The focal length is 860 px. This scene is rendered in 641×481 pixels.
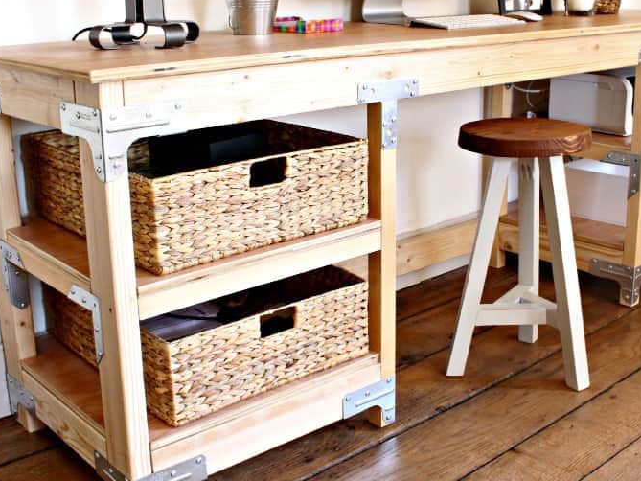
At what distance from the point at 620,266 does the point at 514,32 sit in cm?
93

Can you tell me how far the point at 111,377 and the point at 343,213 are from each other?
0.55m

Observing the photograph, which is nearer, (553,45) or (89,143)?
(89,143)

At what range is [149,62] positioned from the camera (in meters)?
1.36

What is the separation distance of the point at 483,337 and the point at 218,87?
1.19 meters

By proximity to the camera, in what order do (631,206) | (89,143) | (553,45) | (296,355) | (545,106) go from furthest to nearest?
(545,106), (631,206), (553,45), (296,355), (89,143)

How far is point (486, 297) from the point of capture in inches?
103

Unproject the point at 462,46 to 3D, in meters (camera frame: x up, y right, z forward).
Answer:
(0.42, 0.30, 1.83)

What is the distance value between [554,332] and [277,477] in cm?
99

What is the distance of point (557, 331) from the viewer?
238 cm

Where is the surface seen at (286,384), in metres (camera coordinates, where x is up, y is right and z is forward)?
(-0.28, -0.07, 1.71)

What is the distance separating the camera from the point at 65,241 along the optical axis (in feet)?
5.67

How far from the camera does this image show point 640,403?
198 cm

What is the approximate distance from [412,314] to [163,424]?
1086 millimetres

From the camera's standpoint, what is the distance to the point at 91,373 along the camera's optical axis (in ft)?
5.92

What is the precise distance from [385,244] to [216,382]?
0.45 m

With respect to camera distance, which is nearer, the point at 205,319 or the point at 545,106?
the point at 205,319

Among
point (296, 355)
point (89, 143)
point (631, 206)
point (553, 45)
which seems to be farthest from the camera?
point (631, 206)

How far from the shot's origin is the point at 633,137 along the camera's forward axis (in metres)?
2.50

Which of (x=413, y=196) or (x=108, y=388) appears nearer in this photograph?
(x=108, y=388)

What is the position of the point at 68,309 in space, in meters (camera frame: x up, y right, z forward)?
(-0.15, -0.54, 1.88)

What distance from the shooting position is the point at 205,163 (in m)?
1.75

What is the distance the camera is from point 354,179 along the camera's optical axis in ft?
5.66
